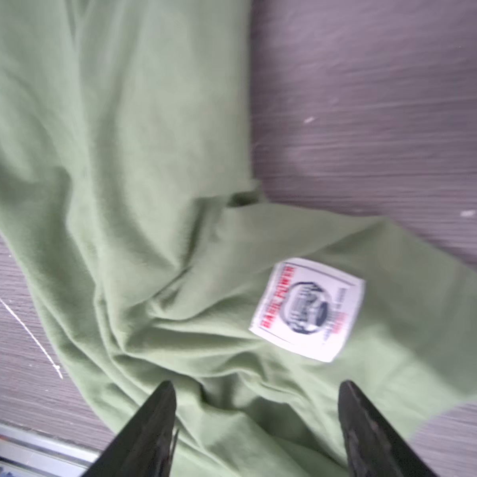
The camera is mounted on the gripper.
Query: Before the grasp: does the white sewn label located at (308, 307) fit within a 1.7 centimetres grip aperture? (Y/N)
Result: N
Query: Between the white sewn label located at (308, 307) and the green cloth located at (88, 105), how far is it?
Result: Approximately 12.2 centimetres
